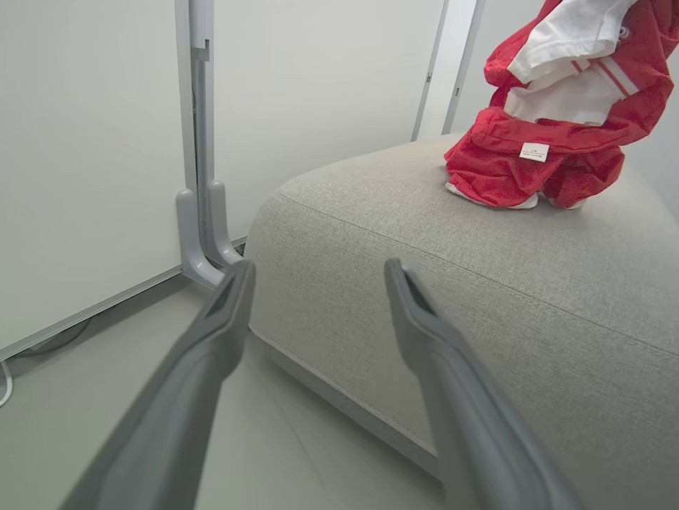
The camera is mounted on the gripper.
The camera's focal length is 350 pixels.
relative depth pixel <455, 110> wrt the clothing at <535, 169>: 0.938m.
depth of pixel <397, 62>: 1.128m.
foreground pick, pixel <264, 237> vs pixel <425, 25>: Pixel <264, 237>.
distance from the clothing at <535, 169> to pixel <238, 109>: 0.564m.
camera-to-pixel <629, 488> distance: 0.288m.
pixel <61, 343> depth (from camera): 0.599m.
lens-to-pixel <238, 109> distance: 0.695m.
